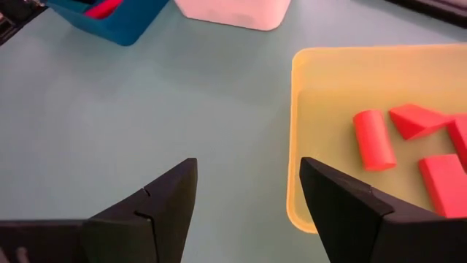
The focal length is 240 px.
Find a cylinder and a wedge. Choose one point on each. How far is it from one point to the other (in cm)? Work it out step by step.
Cylinder: at (373, 139), depth ≈ 25.0 cm
Wedge: at (418, 119), depth ≈ 24.9 cm
Difference in the image plane ≈ 5.1 cm
Depth difference = 25.0 - 24.9 = 0.1 cm
Straight-line distance = sqrt(difference in the image plane^2 + depth difference^2) = sqrt(5.1^2 + 0.1^2) = 5.1 cm
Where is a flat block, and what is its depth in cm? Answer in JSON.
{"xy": [446, 179], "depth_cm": 23.3}
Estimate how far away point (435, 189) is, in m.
0.235
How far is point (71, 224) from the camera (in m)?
0.035
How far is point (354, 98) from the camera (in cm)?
29.8
